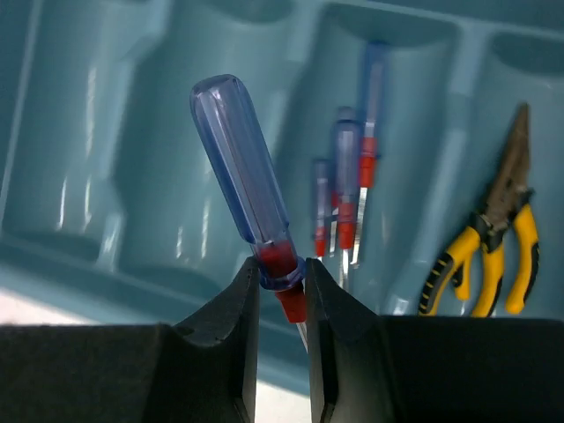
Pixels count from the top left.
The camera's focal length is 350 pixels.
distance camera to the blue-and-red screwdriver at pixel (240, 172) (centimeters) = 12
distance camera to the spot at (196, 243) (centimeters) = 33
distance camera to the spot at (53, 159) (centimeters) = 33
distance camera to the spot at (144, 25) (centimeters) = 27
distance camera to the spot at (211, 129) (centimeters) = 11
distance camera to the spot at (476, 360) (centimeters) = 3
